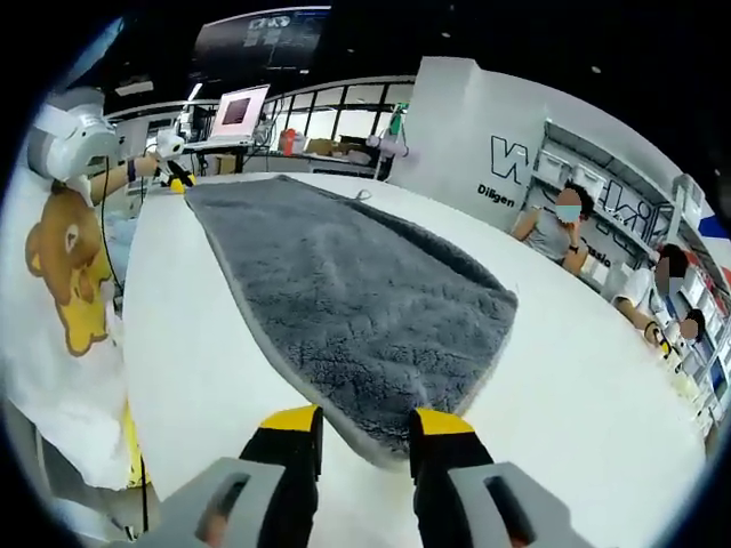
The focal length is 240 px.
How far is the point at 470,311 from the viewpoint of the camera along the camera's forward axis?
24.1 centimetres

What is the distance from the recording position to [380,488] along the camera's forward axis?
0.302ft

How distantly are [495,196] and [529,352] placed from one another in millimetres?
3112

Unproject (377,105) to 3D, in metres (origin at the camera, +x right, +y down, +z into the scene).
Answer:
(0.176, -3.370, 3.325)

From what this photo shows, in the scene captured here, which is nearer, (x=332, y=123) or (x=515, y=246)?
(x=515, y=246)

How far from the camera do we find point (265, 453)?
6.2 centimetres

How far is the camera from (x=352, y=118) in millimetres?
3720

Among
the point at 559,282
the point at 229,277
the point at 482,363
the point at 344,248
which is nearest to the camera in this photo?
the point at 482,363

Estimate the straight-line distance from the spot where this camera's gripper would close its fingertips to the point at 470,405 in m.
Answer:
0.067

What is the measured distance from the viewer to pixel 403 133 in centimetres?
262.6

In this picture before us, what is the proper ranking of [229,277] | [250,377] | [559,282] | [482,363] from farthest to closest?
[559,282] → [229,277] → [482,363] → [250,377]

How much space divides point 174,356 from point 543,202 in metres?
3.196

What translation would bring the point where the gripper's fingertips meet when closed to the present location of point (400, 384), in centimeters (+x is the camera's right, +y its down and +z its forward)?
(0.9, 0.1, 1.5)

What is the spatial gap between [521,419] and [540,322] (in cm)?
20.0

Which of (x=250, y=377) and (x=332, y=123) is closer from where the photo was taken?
(x=250, y=377)

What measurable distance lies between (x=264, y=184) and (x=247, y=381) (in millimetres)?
611

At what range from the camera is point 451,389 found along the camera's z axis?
0.148m

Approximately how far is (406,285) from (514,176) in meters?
3.154

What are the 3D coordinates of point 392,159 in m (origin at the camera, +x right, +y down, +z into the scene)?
(0.347, -1.898, 2.994)

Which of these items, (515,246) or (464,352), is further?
(515,246)

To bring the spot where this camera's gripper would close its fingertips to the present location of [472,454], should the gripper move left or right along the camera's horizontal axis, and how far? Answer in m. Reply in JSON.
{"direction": "right", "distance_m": 0.025}

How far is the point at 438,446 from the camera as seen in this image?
73 mm

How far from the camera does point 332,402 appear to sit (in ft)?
0.409

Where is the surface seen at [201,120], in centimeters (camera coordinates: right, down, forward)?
(-250.1, -262.3, 224.2)

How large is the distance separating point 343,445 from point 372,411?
0.085ft

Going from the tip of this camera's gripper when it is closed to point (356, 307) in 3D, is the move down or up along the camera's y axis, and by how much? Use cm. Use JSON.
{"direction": "up", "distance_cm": 4.4}

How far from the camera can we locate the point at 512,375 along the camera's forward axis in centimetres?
18.0
